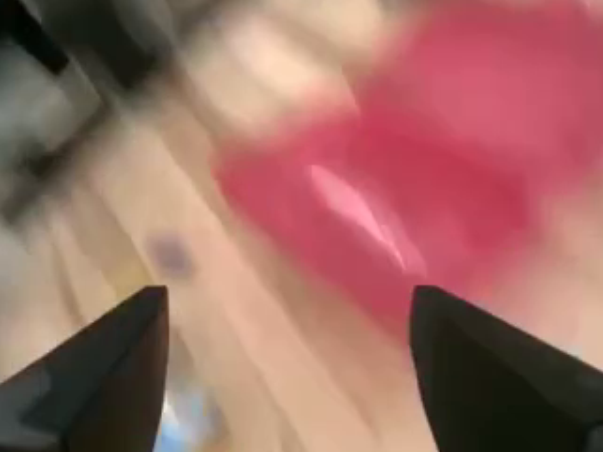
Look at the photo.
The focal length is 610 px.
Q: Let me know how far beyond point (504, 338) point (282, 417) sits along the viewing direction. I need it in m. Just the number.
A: 0.352
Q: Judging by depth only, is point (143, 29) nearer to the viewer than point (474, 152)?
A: No.
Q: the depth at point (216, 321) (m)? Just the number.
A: 0.511
